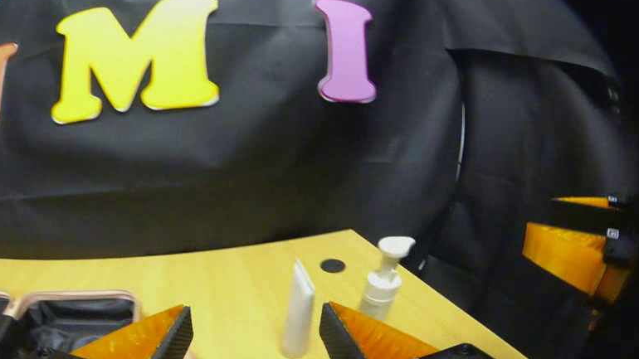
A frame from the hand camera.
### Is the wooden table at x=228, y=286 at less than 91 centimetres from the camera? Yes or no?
yes

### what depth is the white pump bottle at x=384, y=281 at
28.9 centimetres

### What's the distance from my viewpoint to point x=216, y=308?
34.3 centimetres

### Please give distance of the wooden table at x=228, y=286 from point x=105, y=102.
44.9 centimetres

